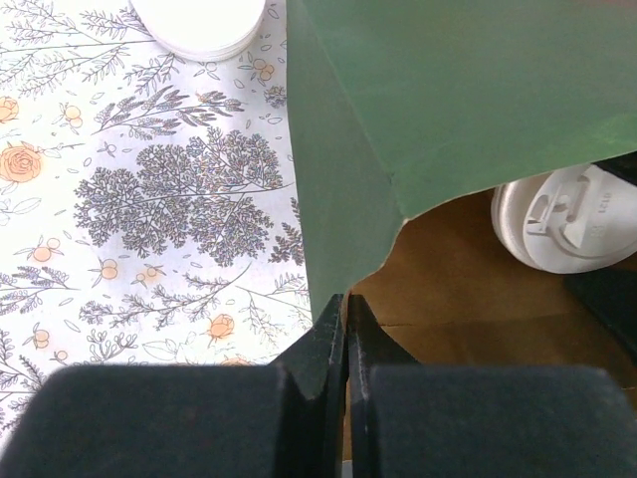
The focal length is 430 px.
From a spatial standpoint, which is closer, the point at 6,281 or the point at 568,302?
the point at 568,302

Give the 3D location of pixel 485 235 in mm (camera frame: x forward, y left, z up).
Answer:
(231, -93, 2)

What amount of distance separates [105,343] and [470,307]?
0.902ft

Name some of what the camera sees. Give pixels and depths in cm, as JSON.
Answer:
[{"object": "lid", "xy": [579, 219], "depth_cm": 18.8}]

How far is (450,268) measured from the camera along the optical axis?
8.54 inches

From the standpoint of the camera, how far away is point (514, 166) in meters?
0.099

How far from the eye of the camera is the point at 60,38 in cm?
33.1

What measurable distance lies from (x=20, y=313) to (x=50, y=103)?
15.6 cm

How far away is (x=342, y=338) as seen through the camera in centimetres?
10.3

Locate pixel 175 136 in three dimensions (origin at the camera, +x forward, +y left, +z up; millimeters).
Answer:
(339, 108, 78)

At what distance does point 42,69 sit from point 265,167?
17.4cm

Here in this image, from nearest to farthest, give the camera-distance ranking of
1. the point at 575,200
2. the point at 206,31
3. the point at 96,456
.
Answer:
the point at 96,456
the point at 575,200
the point at 206,31

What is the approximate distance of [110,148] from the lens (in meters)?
0.335

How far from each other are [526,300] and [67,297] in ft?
1.043

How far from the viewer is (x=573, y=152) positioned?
100mm

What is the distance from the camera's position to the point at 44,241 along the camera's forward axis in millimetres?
332

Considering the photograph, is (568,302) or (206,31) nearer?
(568,302)

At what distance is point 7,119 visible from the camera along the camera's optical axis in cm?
32.9
